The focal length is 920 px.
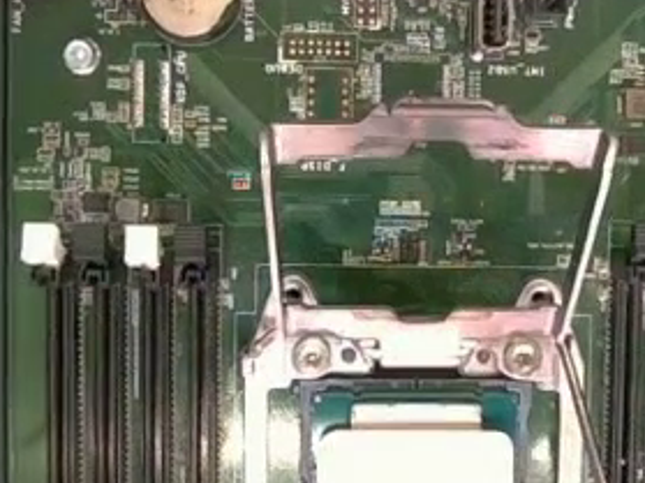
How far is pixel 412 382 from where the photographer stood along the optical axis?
0.670 ft

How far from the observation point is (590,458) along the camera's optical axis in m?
0.206

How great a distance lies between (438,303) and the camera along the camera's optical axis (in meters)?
0.206

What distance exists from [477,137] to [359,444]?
0.081 metres

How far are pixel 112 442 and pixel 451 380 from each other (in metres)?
0.077

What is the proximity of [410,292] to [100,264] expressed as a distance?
6.7cm

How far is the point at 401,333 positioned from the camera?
0.198m

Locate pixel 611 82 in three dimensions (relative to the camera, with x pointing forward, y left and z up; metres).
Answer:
(0.201, -0.065, 0.036)

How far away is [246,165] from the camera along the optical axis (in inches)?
8.10

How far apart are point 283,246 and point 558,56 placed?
7.5 centimetres

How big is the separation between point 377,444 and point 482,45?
0.089 meters

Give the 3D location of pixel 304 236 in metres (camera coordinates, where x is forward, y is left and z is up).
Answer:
(0.206, 0.004, 0.001)

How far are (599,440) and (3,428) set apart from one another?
134mm

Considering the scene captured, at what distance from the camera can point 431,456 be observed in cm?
20.1

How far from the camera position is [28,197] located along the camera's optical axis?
0.208m

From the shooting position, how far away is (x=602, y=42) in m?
0.200

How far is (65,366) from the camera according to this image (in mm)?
207

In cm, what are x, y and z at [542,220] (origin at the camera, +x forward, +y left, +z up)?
(20.4, -5.0, 0.5)
